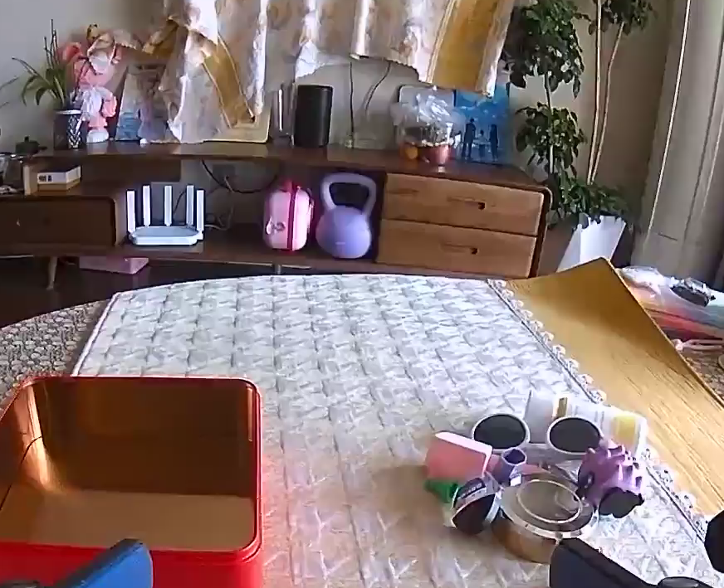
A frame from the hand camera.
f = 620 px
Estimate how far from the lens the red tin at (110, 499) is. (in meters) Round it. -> 0.39 m.
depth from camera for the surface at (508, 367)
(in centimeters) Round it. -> 65 cm.
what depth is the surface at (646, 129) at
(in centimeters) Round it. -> 194 cm.
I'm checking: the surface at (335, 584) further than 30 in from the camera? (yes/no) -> No.
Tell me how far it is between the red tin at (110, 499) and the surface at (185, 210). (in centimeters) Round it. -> 175 cm.
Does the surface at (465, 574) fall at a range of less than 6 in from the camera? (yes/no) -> No.
